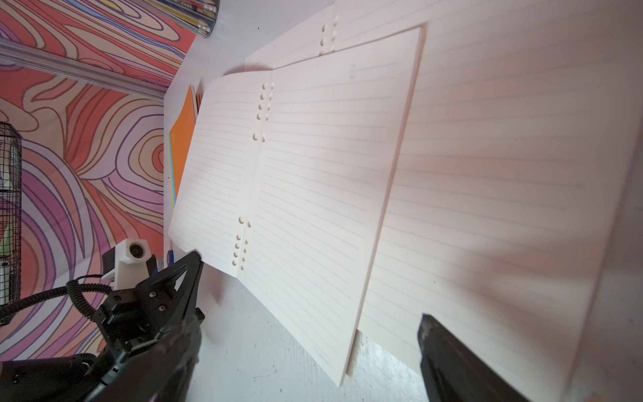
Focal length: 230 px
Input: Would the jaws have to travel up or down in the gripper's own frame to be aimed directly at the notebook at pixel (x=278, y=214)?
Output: Down.
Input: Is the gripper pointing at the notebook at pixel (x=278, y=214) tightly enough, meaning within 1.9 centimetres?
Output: No.
